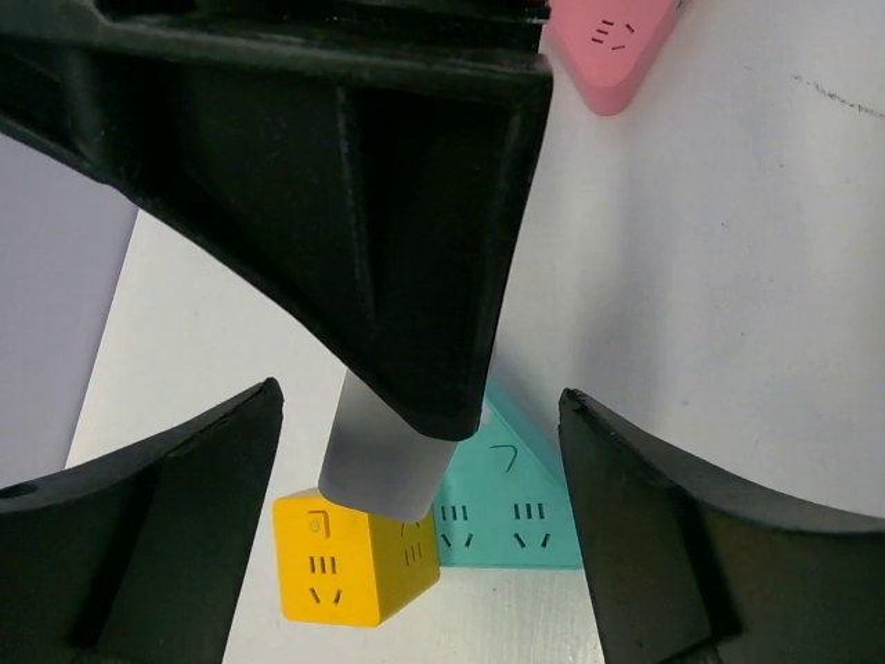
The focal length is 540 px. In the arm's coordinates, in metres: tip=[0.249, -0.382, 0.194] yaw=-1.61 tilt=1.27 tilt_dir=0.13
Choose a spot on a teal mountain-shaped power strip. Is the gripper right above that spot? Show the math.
Teal mountain-shaped power strip: at (502, 508)
Going straight down, the gripper lands at: (419, 399)
Offset right in the picture ≈ -0.036 m (measured parallel to the ground, though from here the point appears right of the landing spot)
Offset up in the picture ≈ -0.022 m
Picture right, in the arm's axes = (cos(yaw), sin(yaw)) = (cos(-1.61), sin(-1.61)) = (-0.039, -0.999)
Picture up, in the arm's axes = (-sin(yaw), cos(yaw)) = (0.999, -0.039)
Move = offset right * picture right + offset up * picture up = -0.036 * (-0.039, -0.999) + (-0.022) * (0.999, -0.039) = (-0.021, 0.037) m
Goal = tip + move = (0.249, -0.382) + (-0.021, 0.037) = (0.228, -0.345) m
Length of the move = sqrt((-0.021)^2 + 0.037^2) = 0.043 m
Lined up (within 0.02 m)? 0.043 >= 0.02, so no
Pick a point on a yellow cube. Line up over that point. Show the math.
Yellow cube: at (351, 566)
Going straight down, the gripper lands at: (419, 399)
Offset right in the picture ≈ -0.089 m
Offset up in the picture ≈ -0.050 m
Picture right, in the arm's axes = (cos(yaw), sin(yaw)) = (cos(-1.61), sin(-1.61)) = (-0.039, -0.999)
Picture up, in the arm's axes = (-sin(yaw), cos(yaw)) = (0.999, -0.039)
Move = offset right * picture right + offset up * picture up = -0.089 * (-0.039, -0.999) + (-0.050) * (0.999, -0.039) = (-0.046, 0.091) m
Goal = tip + move = (0.249, -0.382) + (-0.046, 0.091) = (0.203, -0.291) m
Length of the move = sqrt((-0.046)^2 + 0.091^2) = 0.102 m
Lined up to begin with (within 0.02 m)? 0.102 >= 0.02, so no
